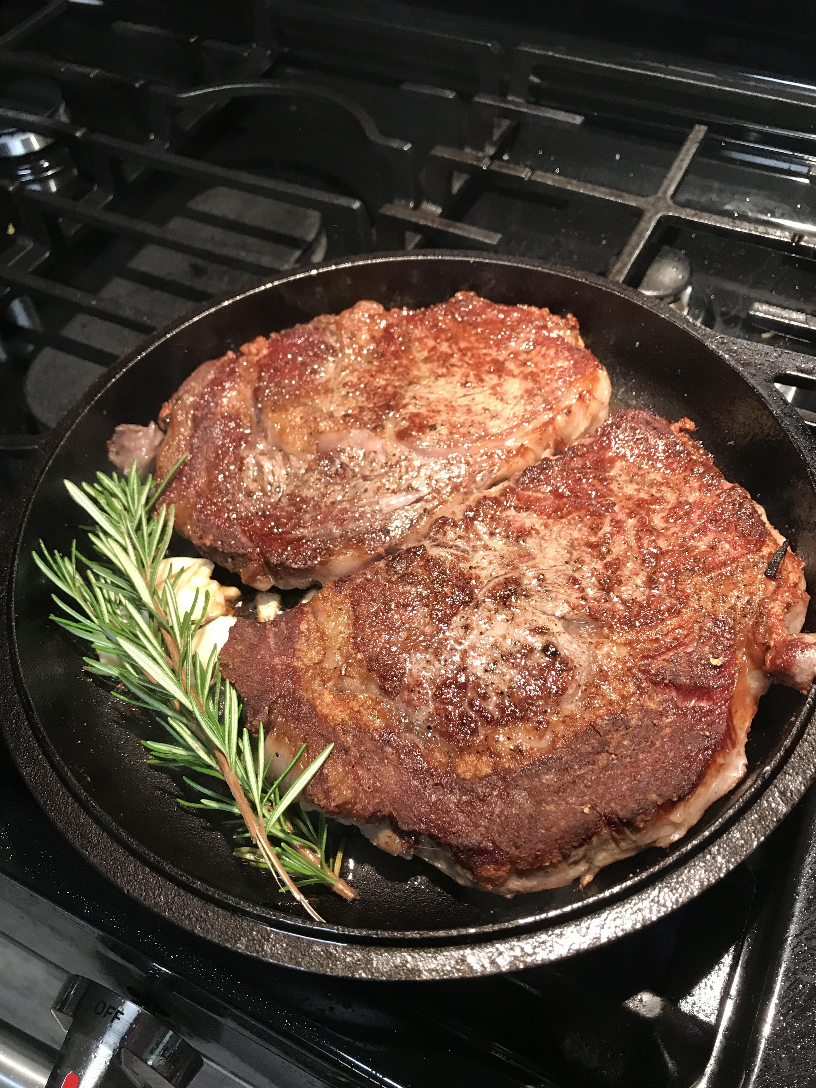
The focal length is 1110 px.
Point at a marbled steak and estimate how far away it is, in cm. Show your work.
Location: (363, 428)
Opposite edges: (167, 493), (594, 358)
Size in pixels = sqrt((594 - 167)**2 + (493 - 358)**2) = 448 px
Actual size ~ 16.2 cm
Depth = focal length * actual size / size in pixels = 1110 * 16.2 / 448 = 40.1 cm
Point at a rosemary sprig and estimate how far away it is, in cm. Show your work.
Location: (181, 676)
Opposite edges: (66, 480), (318, 917)
Size in pixels = sqrt((318 - 66)**2 + (917 - 480)**2) = 504 px
Actual size ~ 16.0 cm
Depth = focal length * actual size / size in pixels = 1110 * 16.0 / 504 = 35.2 cm
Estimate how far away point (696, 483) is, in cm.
37.4
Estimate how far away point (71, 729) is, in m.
0.374
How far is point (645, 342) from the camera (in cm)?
42.7
